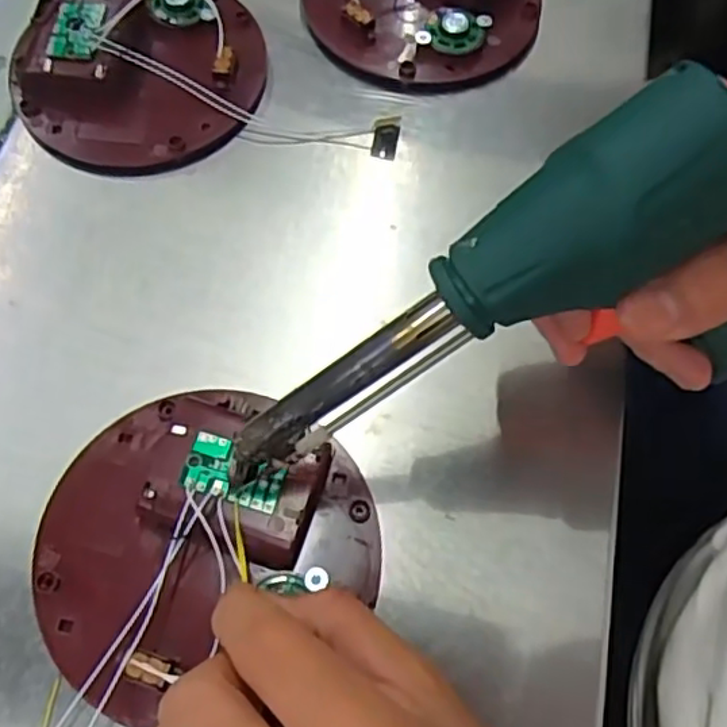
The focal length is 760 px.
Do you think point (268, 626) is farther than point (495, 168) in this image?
No

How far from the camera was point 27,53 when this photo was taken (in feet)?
1.17

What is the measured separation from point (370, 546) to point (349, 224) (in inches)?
5.77

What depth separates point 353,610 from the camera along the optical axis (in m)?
0.24

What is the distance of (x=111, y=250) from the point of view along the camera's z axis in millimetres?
335

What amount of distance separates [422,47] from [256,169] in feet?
0.35

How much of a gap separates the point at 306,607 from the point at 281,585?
0.123 feet

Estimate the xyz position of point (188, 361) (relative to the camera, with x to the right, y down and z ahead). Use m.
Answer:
(-0.072, -0.001, 0.314)

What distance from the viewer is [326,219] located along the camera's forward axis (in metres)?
0.35

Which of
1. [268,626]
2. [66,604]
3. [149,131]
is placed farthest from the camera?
[149,131]

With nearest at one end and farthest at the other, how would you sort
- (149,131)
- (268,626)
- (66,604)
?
(268,626)
(66,604)
(149,131)

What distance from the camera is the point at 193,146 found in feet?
1.16

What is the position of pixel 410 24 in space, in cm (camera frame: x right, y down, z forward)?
(2.8, -20.4, 45.9)

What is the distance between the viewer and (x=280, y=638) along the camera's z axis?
0.662ft

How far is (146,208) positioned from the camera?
344 millimetres

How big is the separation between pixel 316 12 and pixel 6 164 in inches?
6.81

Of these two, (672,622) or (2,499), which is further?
(672,622)

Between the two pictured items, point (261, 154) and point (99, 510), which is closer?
point (99, 510)

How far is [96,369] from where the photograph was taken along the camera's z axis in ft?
1.02

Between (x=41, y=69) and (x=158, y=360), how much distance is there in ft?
0.51

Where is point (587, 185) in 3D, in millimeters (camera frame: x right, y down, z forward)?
(56, -45, 193)

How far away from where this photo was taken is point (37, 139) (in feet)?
1.18

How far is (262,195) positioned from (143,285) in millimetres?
69
